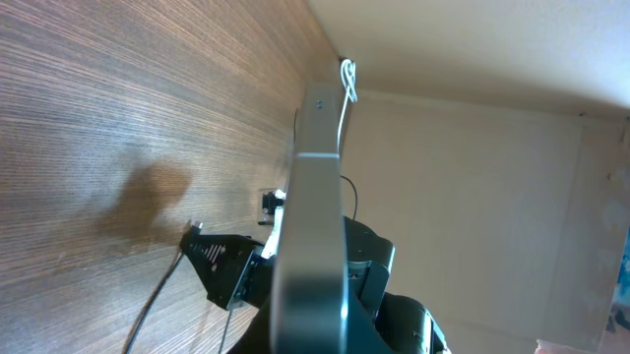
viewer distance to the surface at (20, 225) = 20.7cm
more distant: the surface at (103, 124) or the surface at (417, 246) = the surface at (417, 246)
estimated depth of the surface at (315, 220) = 7.2cm
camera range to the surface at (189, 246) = 35.8cm
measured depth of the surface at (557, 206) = 85.7cm
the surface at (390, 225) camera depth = 98.4cm
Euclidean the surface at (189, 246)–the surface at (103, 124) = 16.4cm
